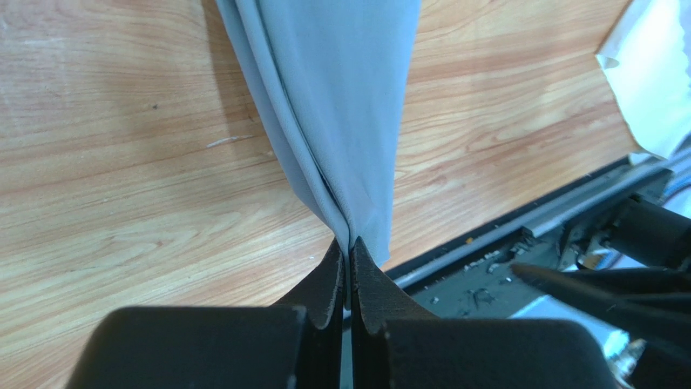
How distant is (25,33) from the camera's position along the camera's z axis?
0.330 feet

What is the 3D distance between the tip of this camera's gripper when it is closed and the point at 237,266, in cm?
6.4

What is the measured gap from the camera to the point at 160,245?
15.1cm

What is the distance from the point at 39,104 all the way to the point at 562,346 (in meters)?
0.147

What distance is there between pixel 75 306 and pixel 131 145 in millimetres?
75

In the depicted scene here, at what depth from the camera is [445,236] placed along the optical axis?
257 mm

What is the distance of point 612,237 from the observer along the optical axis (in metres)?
0.383

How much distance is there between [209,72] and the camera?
0.423 feet

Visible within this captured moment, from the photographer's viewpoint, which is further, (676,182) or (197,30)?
(676,182)

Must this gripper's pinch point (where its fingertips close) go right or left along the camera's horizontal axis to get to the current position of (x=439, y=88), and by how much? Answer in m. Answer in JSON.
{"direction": "right", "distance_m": 0.049}

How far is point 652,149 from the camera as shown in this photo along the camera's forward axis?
35.4 cm

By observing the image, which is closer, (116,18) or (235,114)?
(116,18)

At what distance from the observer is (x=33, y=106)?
0.356ft

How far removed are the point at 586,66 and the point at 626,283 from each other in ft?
0.530

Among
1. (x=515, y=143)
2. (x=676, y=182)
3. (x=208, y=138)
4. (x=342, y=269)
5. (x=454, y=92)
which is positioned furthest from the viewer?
(x=676, y=182)

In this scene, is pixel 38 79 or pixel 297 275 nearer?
pixel 38 79

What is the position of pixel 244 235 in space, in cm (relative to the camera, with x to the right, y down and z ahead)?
(-5.1, 1.8, 17.0)

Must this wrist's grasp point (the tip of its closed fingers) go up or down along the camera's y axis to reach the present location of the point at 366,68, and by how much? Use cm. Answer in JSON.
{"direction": "up", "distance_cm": 7.0}

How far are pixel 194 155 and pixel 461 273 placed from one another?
0.752 feet

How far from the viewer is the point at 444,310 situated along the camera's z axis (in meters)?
0.304

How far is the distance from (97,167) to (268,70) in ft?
0.236

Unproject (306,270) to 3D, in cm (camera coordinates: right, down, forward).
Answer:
(-2.5, 4.2, 20.2)

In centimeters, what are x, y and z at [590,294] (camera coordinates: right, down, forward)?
(10.3, 4.1, 14.9)

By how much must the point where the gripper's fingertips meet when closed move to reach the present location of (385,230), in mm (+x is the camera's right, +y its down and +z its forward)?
(17, -4, 14)

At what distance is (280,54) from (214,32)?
2.9 centimetres

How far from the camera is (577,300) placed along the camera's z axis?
0.494ft

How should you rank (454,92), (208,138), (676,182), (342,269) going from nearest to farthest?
1. (342,269)
2. (208,138)
3. (454,92)
4. (676,182)
